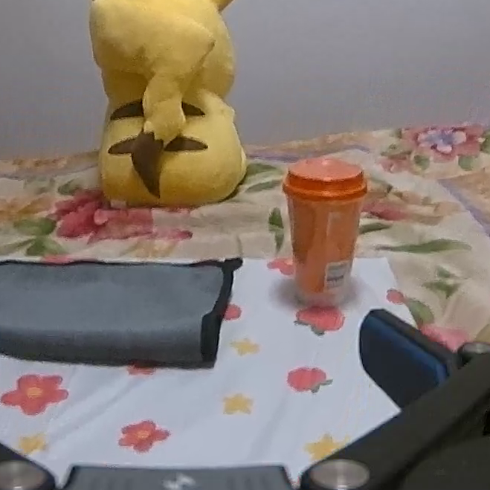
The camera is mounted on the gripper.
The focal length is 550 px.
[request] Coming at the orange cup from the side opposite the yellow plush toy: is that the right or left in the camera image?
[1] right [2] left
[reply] 1
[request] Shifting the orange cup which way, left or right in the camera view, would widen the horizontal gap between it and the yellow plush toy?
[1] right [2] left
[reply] 1
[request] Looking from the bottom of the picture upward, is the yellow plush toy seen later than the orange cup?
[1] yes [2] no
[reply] 1
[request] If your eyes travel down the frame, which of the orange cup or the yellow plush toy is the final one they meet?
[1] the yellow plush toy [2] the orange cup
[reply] 2
